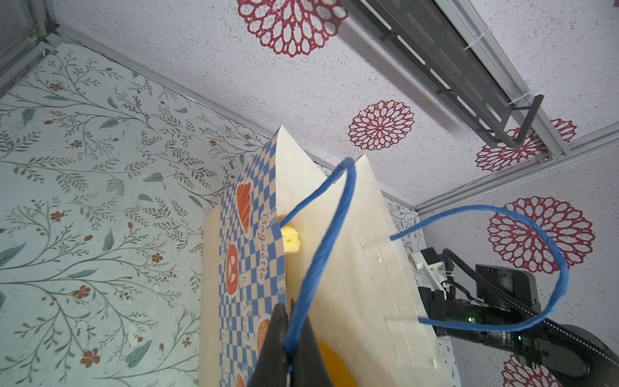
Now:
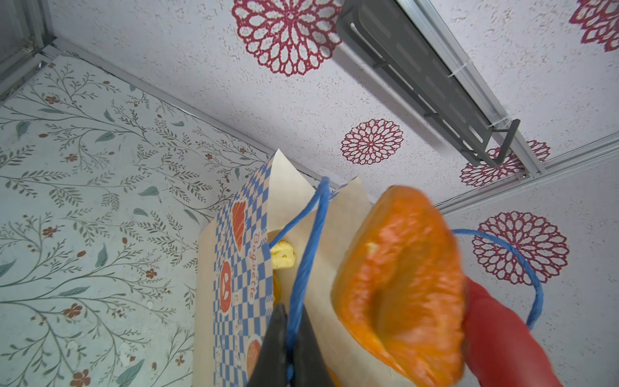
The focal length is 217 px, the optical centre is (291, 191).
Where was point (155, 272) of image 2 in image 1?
[161, 256]
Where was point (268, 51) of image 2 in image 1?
[270, 30]
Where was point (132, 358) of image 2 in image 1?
[139, 339]
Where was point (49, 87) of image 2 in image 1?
[53, 75]
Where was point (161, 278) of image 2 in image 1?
[166, 262]
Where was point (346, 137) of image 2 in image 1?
[354, 121]
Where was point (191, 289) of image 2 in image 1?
[196, 274]
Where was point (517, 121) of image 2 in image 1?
[541, 97]
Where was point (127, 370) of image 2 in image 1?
[135, 350]
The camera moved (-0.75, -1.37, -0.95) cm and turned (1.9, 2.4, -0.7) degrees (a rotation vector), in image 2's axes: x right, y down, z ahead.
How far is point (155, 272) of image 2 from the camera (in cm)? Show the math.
Match in image 1: (161, 256)
Lens distortion: small
With the camera's turn undone = (161, 256) rotated by (-1.9, -2.4, 0.7) degrees = (146, 264)
Shift in x = 146 − 155 = -9 px, too small to triangulate
Estimated depth ≈ 34.2 cm
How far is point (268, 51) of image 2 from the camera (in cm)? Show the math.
Match in image 1: (270, 30)
Lens distortion: small, but non-square pixels can throw off triangulation
Estimated depth ≈ 43.2 cm
